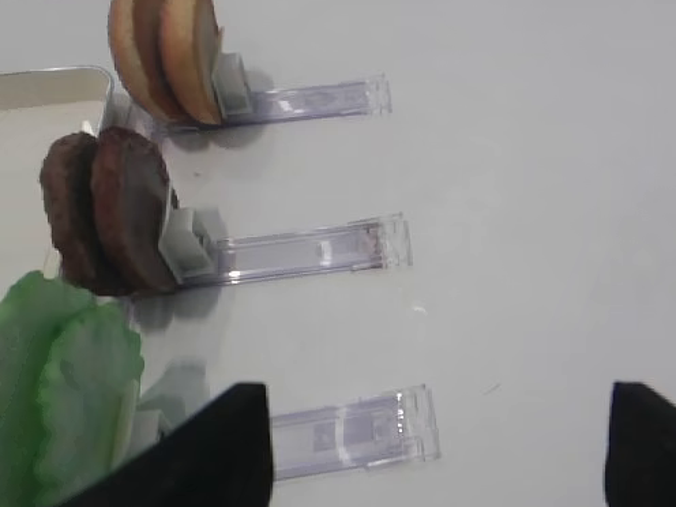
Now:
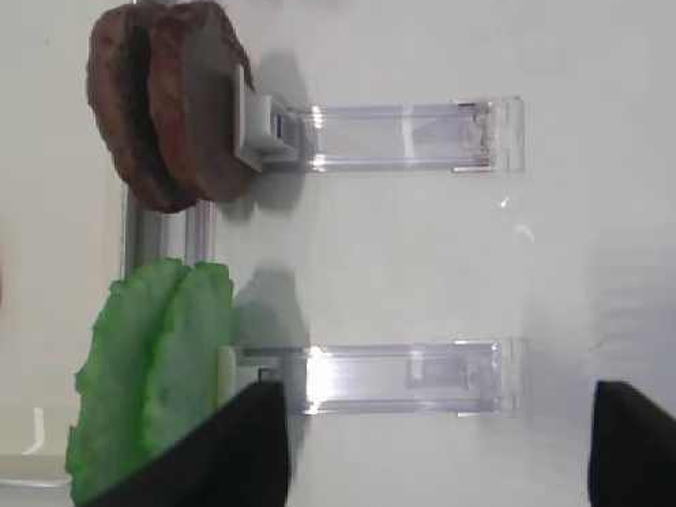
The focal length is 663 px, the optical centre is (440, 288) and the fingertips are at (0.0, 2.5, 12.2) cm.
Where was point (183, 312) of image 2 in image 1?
[94, 323]
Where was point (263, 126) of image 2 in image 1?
[186, 226]
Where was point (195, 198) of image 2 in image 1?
[119, 281]
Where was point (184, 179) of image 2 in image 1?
[112, 238]
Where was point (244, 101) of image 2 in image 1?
[170, 211]
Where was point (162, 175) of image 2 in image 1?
[92, 240]
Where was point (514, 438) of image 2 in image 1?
[425, 483]
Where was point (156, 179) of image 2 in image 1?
[85, 247]
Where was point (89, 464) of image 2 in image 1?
out of view
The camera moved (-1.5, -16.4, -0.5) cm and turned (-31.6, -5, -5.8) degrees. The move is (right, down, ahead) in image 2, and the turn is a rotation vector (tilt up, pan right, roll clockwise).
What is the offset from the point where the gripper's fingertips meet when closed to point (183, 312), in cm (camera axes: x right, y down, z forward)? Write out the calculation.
In image 1: (94, 323)
Lens distortion: small
Corrected for the turn = (94, 323) rotated by (31.6, 5, 5.8) degrees = (139, -104)
Shift in y = -104 - 312 = -416 px
Pixels from centre = -104 - 288 = -392 px
Depth = (focal length * move down - pixels from centre * move ahead) / shift = (663 * (-16.4) - (-392) * (-0.5)) / (-416) = (-10873.2 - 196) / (-416) = -11069.2 / (-416) = 26.6 cm
Right of the camera = (x - centre x) * depth / focal length = (183 - 440) * 26.6 / 663 = -10.3 cm
Down from the camera = (y - centre y) * depth / focal length = (312 - 288) * 26.6 / 663 = 1.0 cm
From the fingertips = (right, down, depth) - fingertips = (-10.3, 1.0, 26.6) - (0.0, 2.5, 12.2) = (-10.3, -1.5, 14.4) cm
Between the fingers? no
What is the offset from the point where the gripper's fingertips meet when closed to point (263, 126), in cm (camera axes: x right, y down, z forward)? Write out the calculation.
In image 1: (186, 226)
Lens distortion: small
Corrected for the turn = (186, 226) rotated by (31.6, 5, 5.8) degrees = (227, -232)
Shift in y = -232 - 126 = -358 px
Pixels from centre = -232 - 288 = -520 px
Depth = (focal length * move down - pixels from centre * move ahead) / shift = (663 * (-16.4) - (-520) * (-0.5)) / (-358) = (-10873.2 - 260) / (-358) = -11133.2 / (-358) = 31.1 cm
Right of the camera = (x - centre x) * depth / focal length = (263 - 440) * 31.1 / 663 = -8.3 cm
Down from the camera = (y - centre y) * depth / focal length = (126 - 288) * 31.1 / 663 = -7.6 cm
From the fingertips = (right, down, depth) - fingertips = (-8.3, -7.6, 31.1) - (0.0, 2.5, 12.2) = (-8.3, -10.1, 18.9) cm
Between the fingers? no
